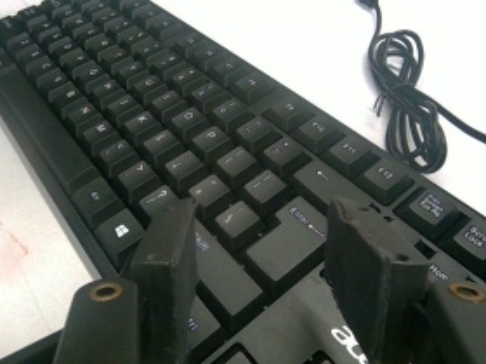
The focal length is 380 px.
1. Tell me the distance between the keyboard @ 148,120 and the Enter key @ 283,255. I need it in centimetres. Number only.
9.9
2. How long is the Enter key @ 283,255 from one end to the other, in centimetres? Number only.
3.4
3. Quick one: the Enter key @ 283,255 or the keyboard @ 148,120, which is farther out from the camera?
keyboard
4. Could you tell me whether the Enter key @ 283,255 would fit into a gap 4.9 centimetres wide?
Yes.
